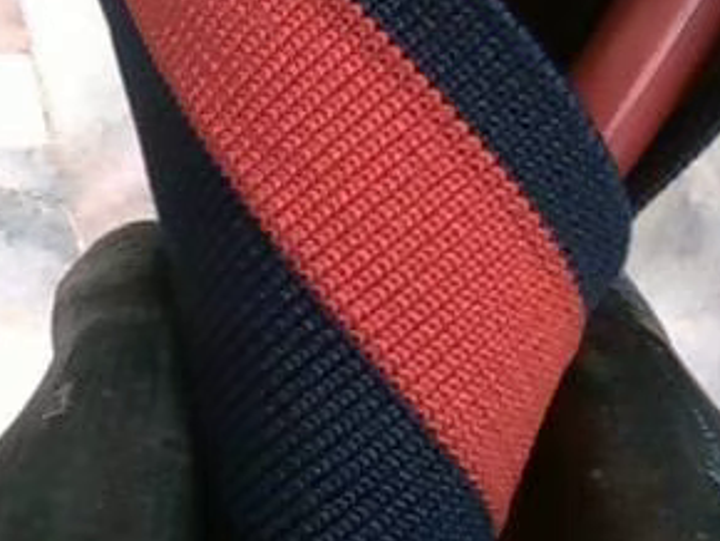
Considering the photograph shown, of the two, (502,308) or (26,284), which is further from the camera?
(26,284)

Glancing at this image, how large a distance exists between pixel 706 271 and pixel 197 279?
0.98 metres

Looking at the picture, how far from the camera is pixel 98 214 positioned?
86.2 cm

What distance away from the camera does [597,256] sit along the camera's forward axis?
2.50 inches

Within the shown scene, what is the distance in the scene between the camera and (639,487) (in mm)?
61

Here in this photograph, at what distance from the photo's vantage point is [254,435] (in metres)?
0.06

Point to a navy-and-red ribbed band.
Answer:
(336,135)

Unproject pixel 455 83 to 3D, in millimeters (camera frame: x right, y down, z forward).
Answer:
(5, -11, 57)

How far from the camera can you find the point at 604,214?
0.06 metres

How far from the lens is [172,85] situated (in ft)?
0.20

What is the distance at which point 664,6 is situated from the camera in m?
0.07

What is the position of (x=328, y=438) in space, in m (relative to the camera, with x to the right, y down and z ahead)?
(-0.002, 0.010, 0.059)

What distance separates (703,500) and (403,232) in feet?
0.08

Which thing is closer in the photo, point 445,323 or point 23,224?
point 445,323

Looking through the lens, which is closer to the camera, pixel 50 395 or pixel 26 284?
pixel 50 395

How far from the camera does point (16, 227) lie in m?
0.84

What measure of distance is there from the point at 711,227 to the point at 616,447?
100.5 cm

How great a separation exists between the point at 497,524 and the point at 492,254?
0.059ft
